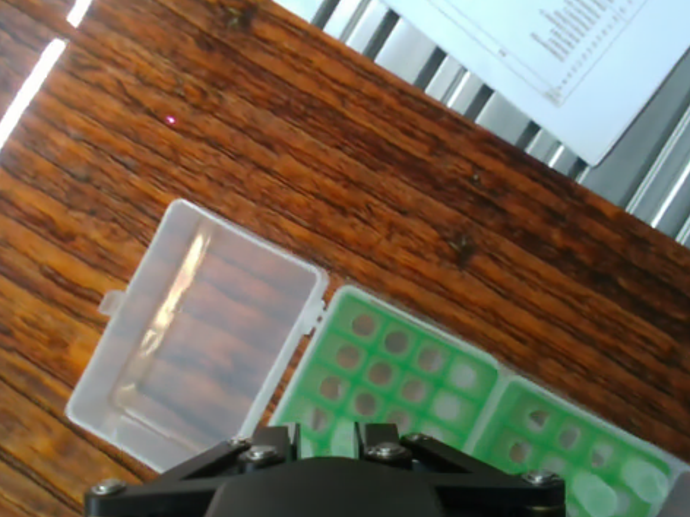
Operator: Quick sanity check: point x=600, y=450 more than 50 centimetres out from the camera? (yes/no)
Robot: No.
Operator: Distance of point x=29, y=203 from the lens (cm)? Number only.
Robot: 44.3
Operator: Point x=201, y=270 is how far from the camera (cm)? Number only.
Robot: 44.0
